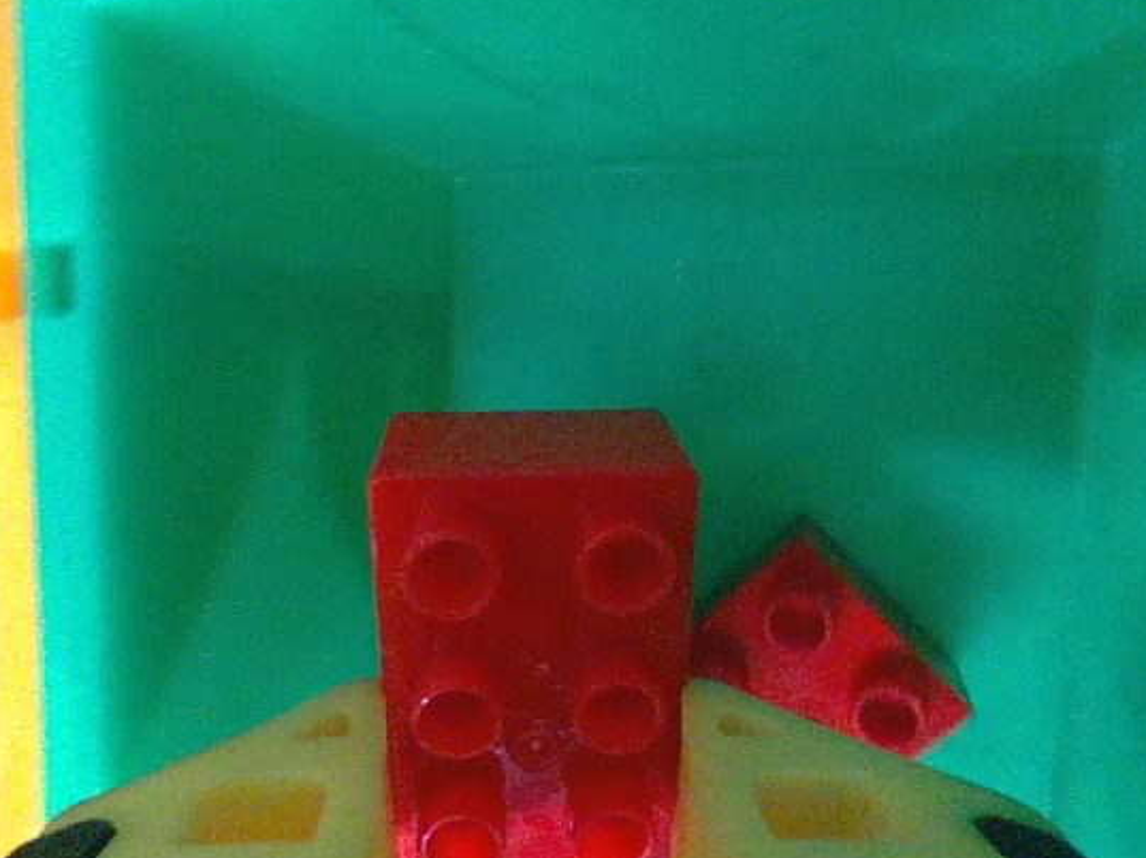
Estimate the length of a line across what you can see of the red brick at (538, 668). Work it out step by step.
True span ≈ 3.0 cm
Edge pixels: (383, 668), (690, 668)
Span in the image = 690 - 383 = 307 px
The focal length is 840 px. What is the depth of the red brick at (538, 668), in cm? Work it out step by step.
Depth = focal length * true span / span in the image = 840 * 3.0 / 307 = 8.2 cm
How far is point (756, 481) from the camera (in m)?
0.13
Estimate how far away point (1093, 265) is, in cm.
11.4
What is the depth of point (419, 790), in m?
0.08
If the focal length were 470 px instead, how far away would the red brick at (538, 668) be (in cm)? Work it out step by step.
Depth = focal length * true span / span in the image = 470 * 3.0 / 307 = 4.6 cm
